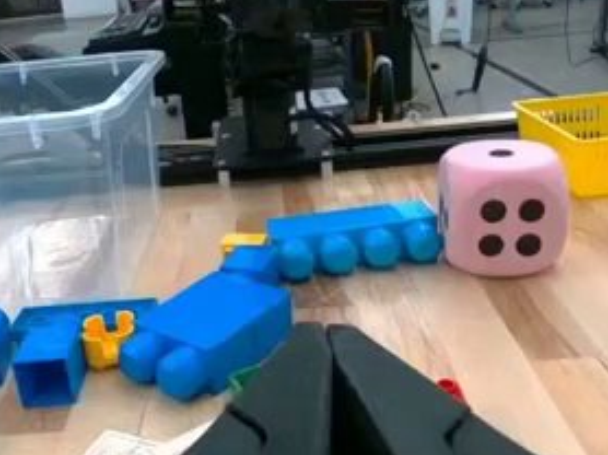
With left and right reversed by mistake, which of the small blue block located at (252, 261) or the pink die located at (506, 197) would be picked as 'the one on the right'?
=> The small blue block.
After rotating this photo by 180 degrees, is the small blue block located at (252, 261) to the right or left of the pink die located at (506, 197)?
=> Right.
